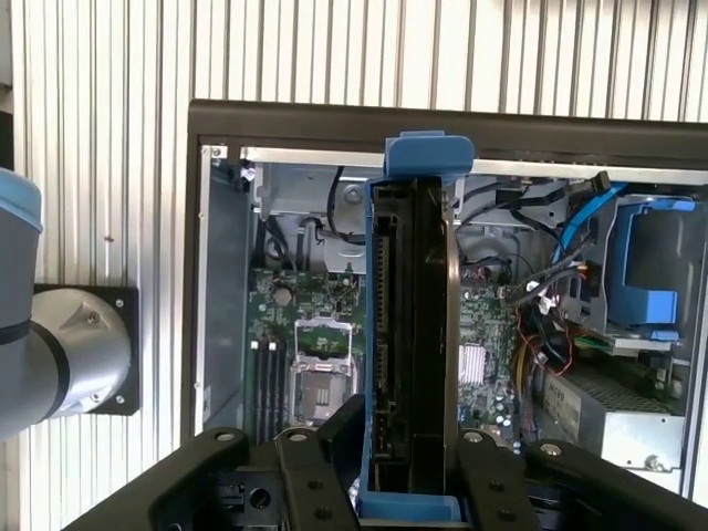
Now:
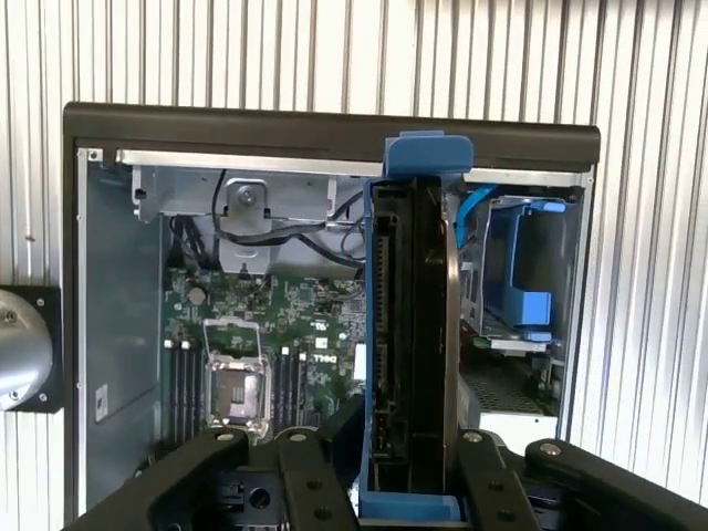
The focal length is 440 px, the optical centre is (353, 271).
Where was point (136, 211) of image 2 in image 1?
[257, 209]
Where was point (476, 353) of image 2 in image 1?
[577, 353]
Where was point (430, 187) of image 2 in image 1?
on the gripper
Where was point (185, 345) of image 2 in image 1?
[272, 346]
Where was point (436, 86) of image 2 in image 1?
[524, 86]
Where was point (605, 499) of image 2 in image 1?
on the gripper
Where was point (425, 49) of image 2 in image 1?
[513, 48]
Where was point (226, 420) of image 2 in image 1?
[310, 422]
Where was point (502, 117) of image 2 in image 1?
[589, 114]
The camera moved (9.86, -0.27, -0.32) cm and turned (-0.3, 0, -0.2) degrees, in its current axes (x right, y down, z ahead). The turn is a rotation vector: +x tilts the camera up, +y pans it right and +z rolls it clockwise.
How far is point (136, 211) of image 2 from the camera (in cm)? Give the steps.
Match in image 1: (257, 209)
Lens distortion: small
With the camera's turn undone = (257, 209) rotated by (0.3, 0, 0.2) degrees = (257, 206)
Disparity in x = 257 - 136 = 121 px
Pixels from centre = 257 - 353 = -96 px
Depth = (focal length * move right - pixels from centre * move ahead) / disparity = (440 * 9.86 - (-96) * (-0.32)) / 121 = (4338.4 - 30.72) / 121 = 4307.68 / 121 = 35.6 cm
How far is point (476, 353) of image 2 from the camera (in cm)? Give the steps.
Match in image 1: (577, 353)
Lens distortion: small
With the camera's turn undone = (577, 353) rotated by (0.3, 0, 0.2) degrees = (577, 351)
Disparity in x = 577 - 476 = 101 px
Pixels from centre = 577 - 353 = 224 px
Depth = (focal length * move right - pixels from centre * move ahead) / disparity = (440 * 9.86 - 224 * (-0.32)) / 101 = (4338.4 - (-71.68)) / 101 = 4410.08 / 101 = 43.7 cm
